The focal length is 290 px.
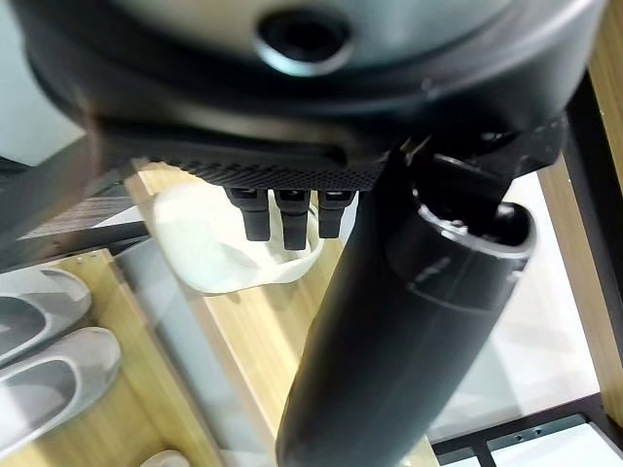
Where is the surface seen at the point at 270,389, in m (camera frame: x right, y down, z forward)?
(-0.046, 0.121, 0.247)

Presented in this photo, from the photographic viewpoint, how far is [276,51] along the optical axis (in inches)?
1.62

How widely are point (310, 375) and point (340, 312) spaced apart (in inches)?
0.85

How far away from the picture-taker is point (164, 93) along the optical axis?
0.148 ft

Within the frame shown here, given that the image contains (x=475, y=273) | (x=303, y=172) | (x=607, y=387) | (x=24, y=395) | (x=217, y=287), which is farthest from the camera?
(x=607, y=387)

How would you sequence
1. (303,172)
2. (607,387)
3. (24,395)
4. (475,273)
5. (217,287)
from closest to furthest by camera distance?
(475,273) → (303,172) → (217,287) → (24,395) → (607,387)

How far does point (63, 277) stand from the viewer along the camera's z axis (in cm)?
43.9

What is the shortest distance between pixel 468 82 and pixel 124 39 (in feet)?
0.159

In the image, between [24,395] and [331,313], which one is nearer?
[331,313]

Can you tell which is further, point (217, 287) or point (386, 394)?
point (217, 287)

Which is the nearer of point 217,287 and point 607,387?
point 217,287

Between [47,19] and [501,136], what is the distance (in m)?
0.072

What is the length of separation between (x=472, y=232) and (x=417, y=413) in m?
0.043

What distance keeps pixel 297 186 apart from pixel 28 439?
48.7cm

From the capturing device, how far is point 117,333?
485 mm

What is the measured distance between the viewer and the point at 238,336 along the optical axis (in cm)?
22.9

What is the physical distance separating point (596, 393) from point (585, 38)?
2.100 ft

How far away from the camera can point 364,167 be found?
0.064 metres

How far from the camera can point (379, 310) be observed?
2.33 inches

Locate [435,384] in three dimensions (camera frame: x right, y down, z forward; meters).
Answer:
(0.024, 0.030, 0.063)

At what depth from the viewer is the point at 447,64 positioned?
0.138ft

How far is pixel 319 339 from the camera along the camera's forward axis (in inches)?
2.88

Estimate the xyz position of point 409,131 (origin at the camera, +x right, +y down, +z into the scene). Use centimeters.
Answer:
(1.5, -2.0, 5.2)
